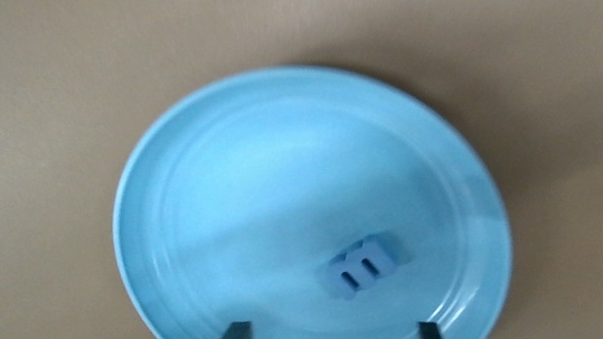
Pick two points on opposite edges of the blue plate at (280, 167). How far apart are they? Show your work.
Physical span ≈ 19.4 cm
Edge pixels: (138, 143), (487, 333)
Span in pixels = √((487 − 138)² + (333 − 143)²) = 397 px
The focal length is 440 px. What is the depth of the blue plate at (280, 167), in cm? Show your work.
Depth = focal length × physical span / span in pixels = 440 × 19.4 / 397 = 21.5 cm
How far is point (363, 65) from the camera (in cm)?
20.1
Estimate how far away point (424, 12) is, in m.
0.19
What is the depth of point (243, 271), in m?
0.24
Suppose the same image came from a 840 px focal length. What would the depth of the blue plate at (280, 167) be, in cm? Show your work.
Depth = focal length × physical span / span in pixels = 840 × 19.4 / 397 = 41.0 cm
